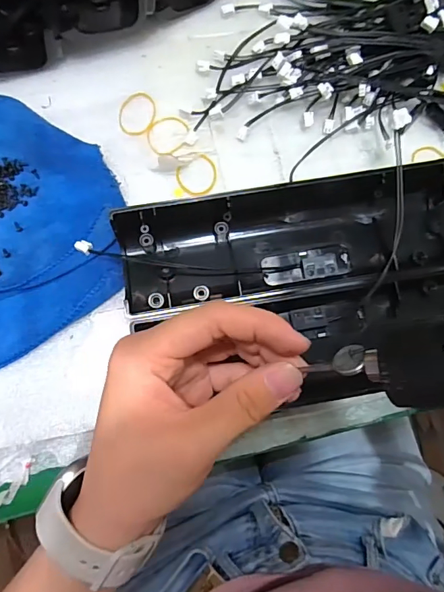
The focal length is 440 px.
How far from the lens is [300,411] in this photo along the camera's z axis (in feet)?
0.983

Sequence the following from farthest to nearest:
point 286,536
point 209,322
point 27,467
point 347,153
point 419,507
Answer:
point 419,507, point 286,536, point 347,153, point 27,467, point 209,322

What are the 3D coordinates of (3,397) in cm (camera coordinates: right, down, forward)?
(-14.1, 6.5, 28.6)

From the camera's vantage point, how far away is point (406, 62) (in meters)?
0.319

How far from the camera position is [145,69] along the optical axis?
33.4cm

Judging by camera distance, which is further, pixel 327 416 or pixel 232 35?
pixel 232 35

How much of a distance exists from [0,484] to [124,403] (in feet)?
0.511

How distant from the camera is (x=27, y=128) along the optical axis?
29.9 centimetres

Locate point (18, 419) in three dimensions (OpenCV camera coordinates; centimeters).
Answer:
(-13.0, 7.9, 28.3)

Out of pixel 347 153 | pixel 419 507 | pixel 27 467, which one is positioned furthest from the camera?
pixel 419 507

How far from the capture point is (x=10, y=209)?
0.303 meters

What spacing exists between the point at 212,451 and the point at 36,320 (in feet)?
0.546

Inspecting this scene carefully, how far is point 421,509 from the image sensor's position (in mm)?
467

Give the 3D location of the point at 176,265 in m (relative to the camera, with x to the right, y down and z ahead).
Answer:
(-0.032, -0.021, 0.305)

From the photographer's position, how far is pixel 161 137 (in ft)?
1.055

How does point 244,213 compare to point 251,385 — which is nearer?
point 251,385

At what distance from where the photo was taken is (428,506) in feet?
1.568

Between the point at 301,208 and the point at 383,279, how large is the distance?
76mm

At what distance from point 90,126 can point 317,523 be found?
390 mm

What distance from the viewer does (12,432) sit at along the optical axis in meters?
0.283

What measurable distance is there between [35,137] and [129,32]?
4.49 inches

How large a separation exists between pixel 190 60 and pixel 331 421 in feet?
0.924

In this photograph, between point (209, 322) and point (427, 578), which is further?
point (427, 578)
